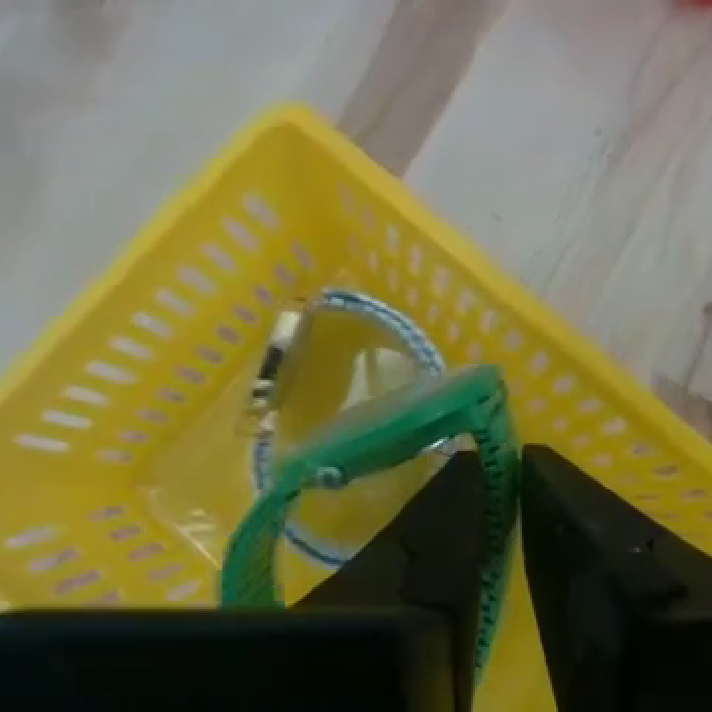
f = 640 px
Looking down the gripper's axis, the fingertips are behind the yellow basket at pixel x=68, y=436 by 33 mm.
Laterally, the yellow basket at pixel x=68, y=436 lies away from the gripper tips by 96 mm to the left.
